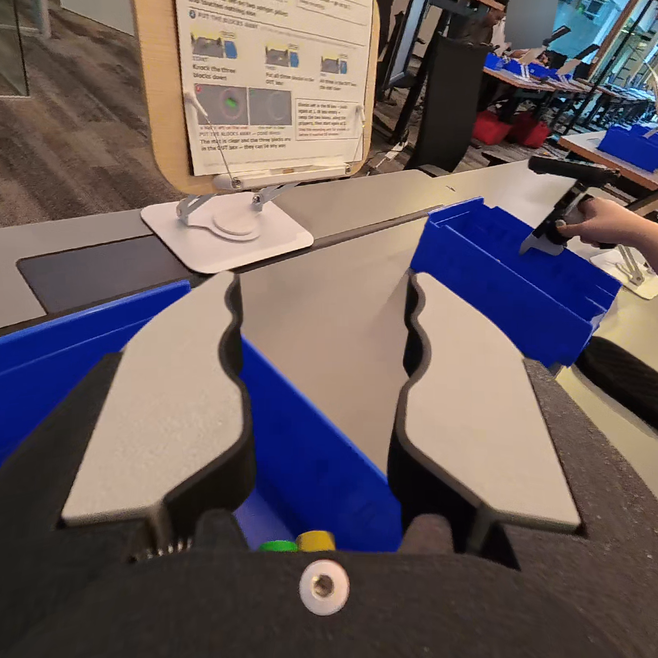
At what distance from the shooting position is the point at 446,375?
0.088 metres

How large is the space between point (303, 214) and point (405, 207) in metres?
0.270

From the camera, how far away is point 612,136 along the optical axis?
1852 millimetres

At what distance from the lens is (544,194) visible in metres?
1.390

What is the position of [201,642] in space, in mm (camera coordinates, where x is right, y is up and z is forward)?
(-14, -34, 47)

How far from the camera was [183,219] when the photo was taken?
1.873 feet

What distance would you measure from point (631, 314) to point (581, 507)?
0.961m

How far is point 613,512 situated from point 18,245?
57.6 centimetres

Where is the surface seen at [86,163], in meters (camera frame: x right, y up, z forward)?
(-1.169, 0.815, 1.916)

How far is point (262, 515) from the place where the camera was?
34.3 centimetres

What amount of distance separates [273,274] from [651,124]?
255.9 centimetres

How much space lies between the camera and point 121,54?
3.164 m

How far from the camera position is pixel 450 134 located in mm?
1640

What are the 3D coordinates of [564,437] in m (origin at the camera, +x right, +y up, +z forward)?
(0.043, -0.019, 0.076)

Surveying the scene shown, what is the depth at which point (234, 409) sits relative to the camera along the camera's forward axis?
0.079 meters

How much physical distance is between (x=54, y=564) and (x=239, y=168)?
0.444m

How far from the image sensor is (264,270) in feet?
1.865
